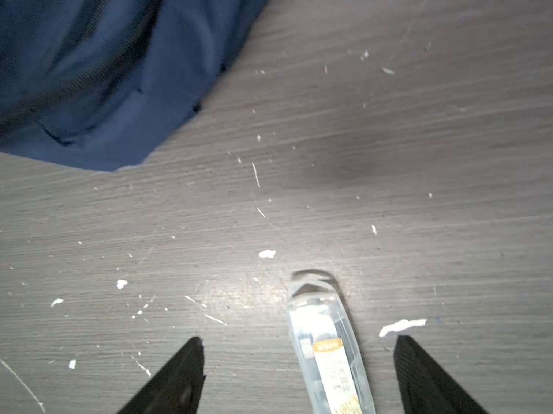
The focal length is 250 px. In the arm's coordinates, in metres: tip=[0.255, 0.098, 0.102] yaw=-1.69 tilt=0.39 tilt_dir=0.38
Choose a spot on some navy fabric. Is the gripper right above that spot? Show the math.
Navy fabric: pixel (98, 130)
Where the gripper would land: (331, 265)
Offset right in the image ≈ -0.127 m
Offset up in the image ≈ 0.084 m
Image right, in the arm's axes = (cos(yaw), sin(yaw)) = (cos(-1.69), sin(-1.69)) = (-0.119, -0.993)
Image up, in the arm's axes = (-sin(yaw), cos(yaw)) = (0.993, -0.119)
Move = offset right * image right + offset up * image up = -0.127 * (-0.119, -0.993) + 0.084 * (0.993, -0.119) = (0.099, 0.116) m
Target = tip + move = (0.255, 0.098) + (0.099, 0.116) = (0.354, 0.214) m
Length of the move = sqrt(0.099^2 + 0.116^2) = 0.153 m
Lined up (within 0.02 m)? 0.153 >= 0.02, so no
